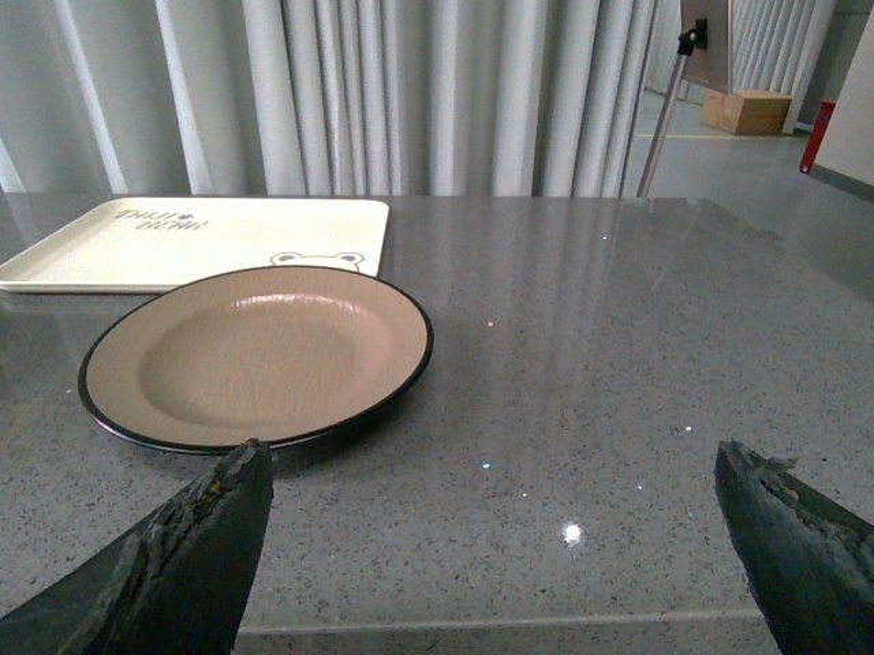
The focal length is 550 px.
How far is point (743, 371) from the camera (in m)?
0.423
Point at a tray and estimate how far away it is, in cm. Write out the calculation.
Position in the image: (131, 244)
Edges: (33, 245), (381, 245)
Size in the image = 381 - 33 = 348 px
True size ≈ 38.4 cm
Distance from the camera = focal length × true size / size in the image = 550 × 38.4 / 348 = 60.7 cm
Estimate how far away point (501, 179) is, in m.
0.827
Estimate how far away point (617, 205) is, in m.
0.780
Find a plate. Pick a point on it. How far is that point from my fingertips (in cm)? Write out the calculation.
Where the fingertips would meet: pixel (480, 456), depth ≈ 10.0 cm
Plate: pixel (280, 355), depth ≈ 40.6 cm
Forward = object depth - fingertip depth = 40.6 - 10.0 = 30.6 cm
Right of the fingertips ≈ -12.5 cm
Down from the fingertips ≈ -0.7 cm
Straight-line distance = √(forward² + right² + down²) = √(30.6² + (-12.5)² + (-0.7)²) = 33.1 cm
